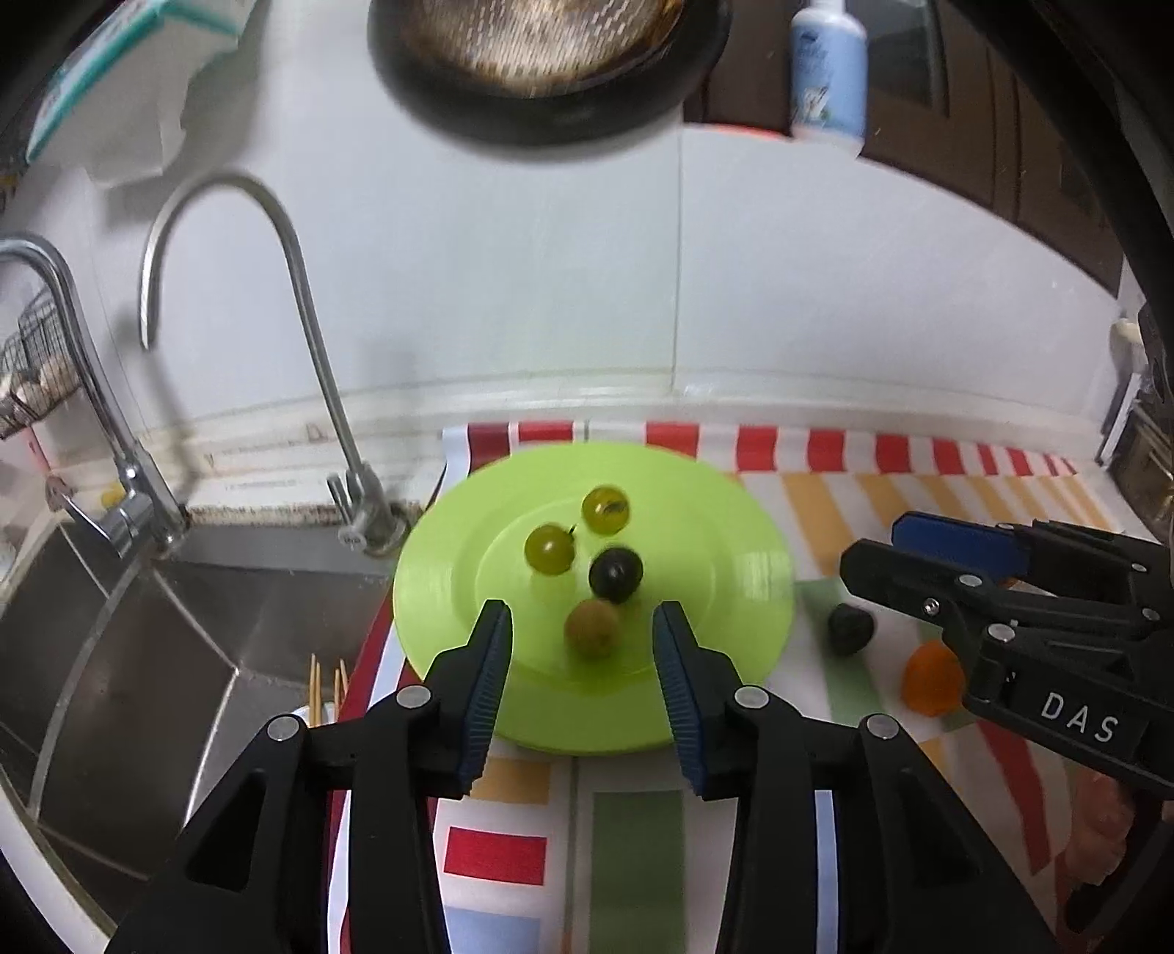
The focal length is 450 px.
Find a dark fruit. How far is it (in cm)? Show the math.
Position in the image: (617, 571)
Endpoints: (592, 562), (638, 585)
Size in pixels = √((638 − 592)² + (585 − 562)²) = 51 px
True size ≈ 2.7 cm
Distance = focal length × true size / size in pixels = 450 × 2.7 / 51 = 23.8 cm
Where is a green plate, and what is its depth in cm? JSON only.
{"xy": [711, 551], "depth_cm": 25.9}
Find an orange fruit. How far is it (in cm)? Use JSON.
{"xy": [935, 680], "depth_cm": 15.4}
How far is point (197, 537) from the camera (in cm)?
31.7
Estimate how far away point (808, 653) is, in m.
0.207
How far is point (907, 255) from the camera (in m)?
0.251
